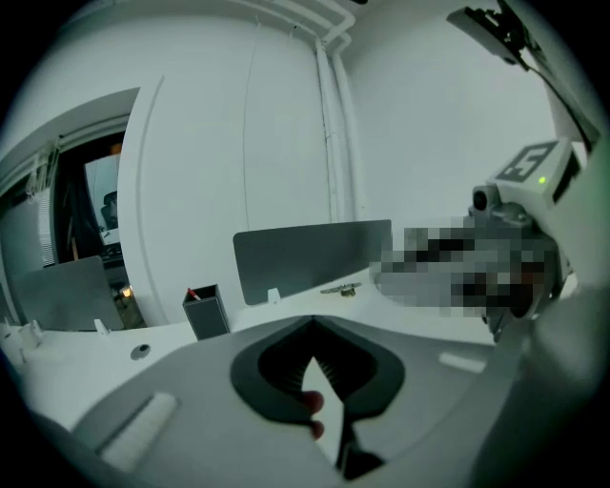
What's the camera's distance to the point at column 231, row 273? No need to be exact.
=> roughly 59 cm
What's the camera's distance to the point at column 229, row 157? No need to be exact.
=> roughly 53 cm
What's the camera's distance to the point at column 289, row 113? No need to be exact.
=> roughly 65 cm
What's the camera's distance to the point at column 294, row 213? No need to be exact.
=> roughly 74 cm
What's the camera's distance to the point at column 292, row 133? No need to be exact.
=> roughly 68 cm
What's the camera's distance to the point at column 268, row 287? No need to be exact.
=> roughly 44 cm
